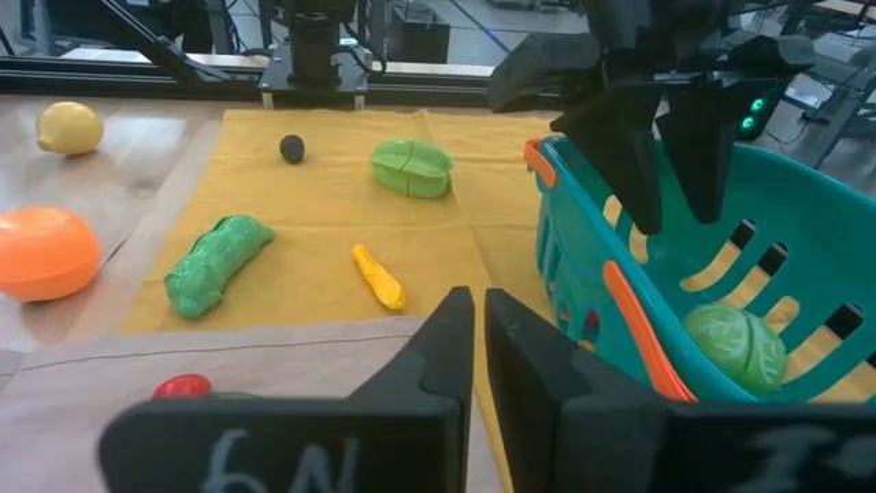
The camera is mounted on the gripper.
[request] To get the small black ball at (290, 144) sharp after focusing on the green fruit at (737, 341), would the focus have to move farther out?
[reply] yes
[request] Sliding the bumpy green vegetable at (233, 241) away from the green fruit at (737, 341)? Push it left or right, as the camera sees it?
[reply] left
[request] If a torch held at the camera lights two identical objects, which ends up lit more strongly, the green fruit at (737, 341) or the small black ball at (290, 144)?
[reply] the green fruit
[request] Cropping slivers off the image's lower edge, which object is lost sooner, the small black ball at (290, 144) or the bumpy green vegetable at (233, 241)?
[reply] the bumpy green vegetable
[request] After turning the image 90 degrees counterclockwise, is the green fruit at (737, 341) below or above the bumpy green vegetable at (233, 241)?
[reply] above
